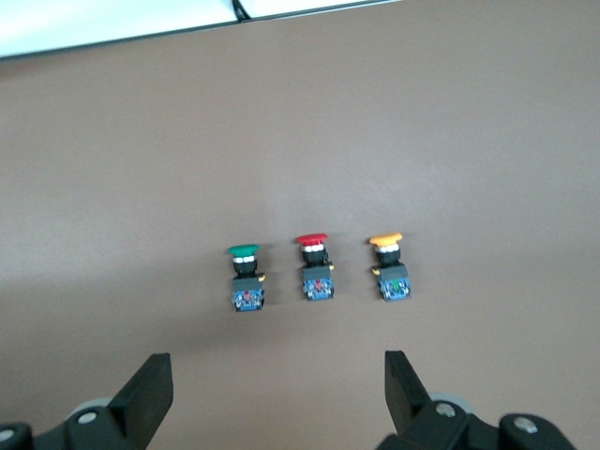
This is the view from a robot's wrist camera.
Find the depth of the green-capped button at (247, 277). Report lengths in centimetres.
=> about 43.8 centimetres
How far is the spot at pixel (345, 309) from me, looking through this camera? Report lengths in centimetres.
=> about 45.9 centimetres
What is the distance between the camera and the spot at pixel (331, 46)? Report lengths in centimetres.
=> about 45.7 centimetres
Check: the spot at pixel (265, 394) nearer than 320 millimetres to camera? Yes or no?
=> no
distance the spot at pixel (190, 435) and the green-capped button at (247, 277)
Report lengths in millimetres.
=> about 224 millimetres
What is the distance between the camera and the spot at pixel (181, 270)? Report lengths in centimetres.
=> about 46.3 centimetres
